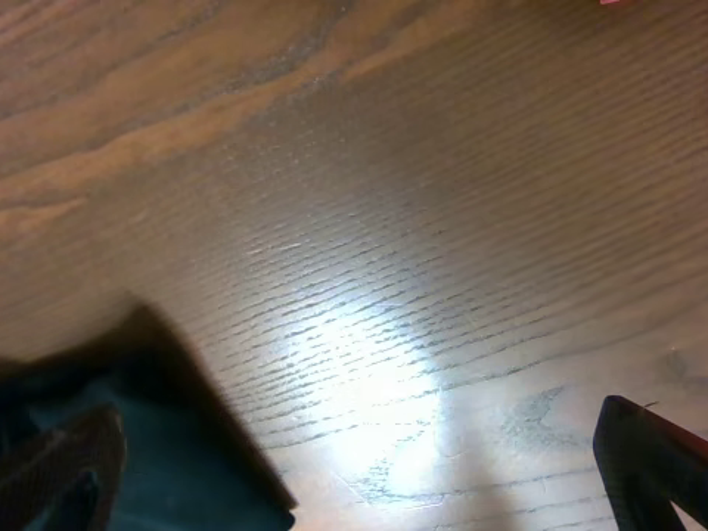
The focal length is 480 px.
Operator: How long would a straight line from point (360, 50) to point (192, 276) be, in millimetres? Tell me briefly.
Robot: The vector from point (360, 50) to point (192, 276) has a length of 136 millimetres.
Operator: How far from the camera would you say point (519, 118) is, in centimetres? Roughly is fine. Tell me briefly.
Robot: Point (519, 118) sits 21 centimetres from the camera.
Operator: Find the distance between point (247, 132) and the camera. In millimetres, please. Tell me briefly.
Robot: Looking through the camera, point (247, 132) is about 220 millimetres away.
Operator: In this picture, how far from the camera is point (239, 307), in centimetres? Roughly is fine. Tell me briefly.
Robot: Looking through the camera, point (239, 307) is about 25 centimetres away.
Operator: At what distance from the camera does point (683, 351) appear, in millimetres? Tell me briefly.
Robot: The distance from the camera to point (683, 351) is 235 millimetres.
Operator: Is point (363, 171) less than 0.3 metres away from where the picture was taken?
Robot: yes
